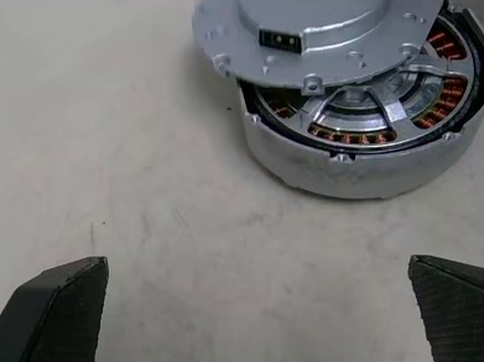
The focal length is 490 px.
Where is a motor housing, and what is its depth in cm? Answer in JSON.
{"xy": [371, 166], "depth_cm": 15.0}
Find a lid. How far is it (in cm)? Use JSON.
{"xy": [316, 4], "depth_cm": 15.6}
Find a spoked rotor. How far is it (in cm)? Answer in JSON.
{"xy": [371, 115], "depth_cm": 15.5}
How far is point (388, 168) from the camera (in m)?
0.151
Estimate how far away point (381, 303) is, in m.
0.149
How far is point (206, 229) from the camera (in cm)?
17.2
